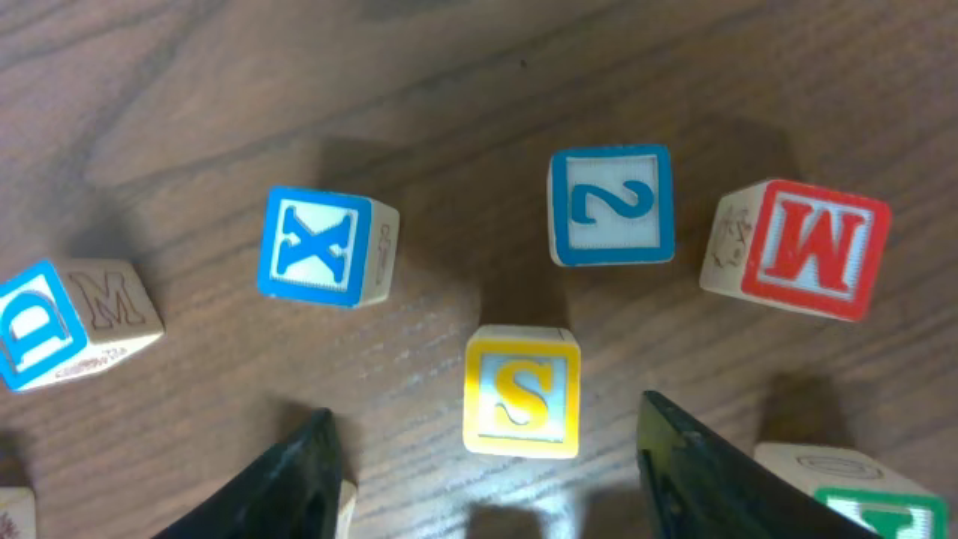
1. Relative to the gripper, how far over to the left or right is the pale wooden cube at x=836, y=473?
0.094 m right
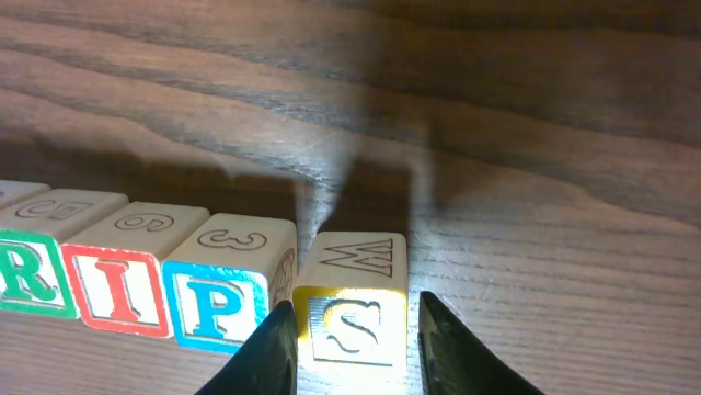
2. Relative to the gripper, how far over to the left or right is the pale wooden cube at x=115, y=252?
0.063 m left
